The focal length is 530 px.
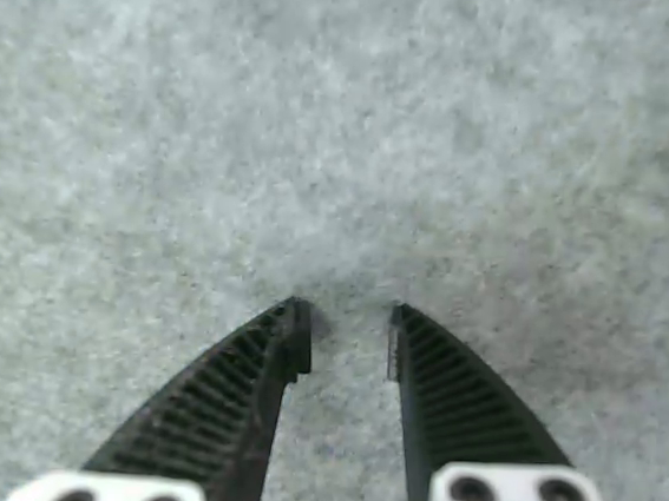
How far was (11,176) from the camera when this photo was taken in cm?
11.6

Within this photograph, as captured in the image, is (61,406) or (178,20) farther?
(61,406)

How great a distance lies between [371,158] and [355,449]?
0.073 metres

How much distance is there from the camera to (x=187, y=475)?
81mm

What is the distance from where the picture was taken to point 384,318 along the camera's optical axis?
12.1 centimetres

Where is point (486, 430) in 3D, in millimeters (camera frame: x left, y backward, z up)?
(-25, -89, -30)

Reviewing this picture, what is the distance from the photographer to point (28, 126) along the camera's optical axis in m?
0.113

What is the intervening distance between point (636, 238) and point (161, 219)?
0.101m

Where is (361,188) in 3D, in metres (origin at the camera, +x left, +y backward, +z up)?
(-0.006, -0.111, 0.013)

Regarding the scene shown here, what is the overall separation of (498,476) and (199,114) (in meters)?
0.085

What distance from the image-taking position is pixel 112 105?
11.0 centimetres

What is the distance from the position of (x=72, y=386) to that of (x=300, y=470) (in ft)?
0.198

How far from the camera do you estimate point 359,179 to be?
111 mm

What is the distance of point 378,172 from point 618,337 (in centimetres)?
6.5

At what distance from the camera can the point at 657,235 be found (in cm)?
11.0

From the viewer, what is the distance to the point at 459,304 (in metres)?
0.119

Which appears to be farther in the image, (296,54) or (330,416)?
(330,416)

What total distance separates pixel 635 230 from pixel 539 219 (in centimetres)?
1.9

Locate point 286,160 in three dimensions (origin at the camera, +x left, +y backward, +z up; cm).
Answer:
(1.0, -11.1, 1.9)

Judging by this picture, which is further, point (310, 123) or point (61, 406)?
point (61, 406)

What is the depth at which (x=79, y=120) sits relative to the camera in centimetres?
11.1
